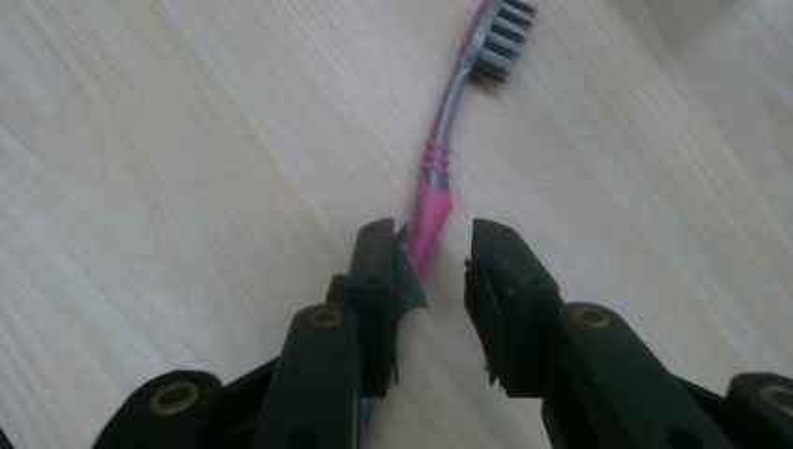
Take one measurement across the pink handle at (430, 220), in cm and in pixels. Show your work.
Physical size ≈ 2.8 cm
Edges: (418, 276), (437, 190)
Size in the image = √((437 − 418)² + (276 − 190)²) = 88 px
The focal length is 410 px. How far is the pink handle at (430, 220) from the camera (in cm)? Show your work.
Depth = focal length × physical size / size in the image = 410 × 2.8 / 88 = 13.0 cm
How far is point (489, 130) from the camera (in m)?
0.13
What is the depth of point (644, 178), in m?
0.13
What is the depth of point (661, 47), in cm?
13.8
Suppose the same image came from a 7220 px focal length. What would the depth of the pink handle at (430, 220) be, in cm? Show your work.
Depth = focal length × physical size / size in the image = 7220 × 2.8 / 88 = 229.7 cm
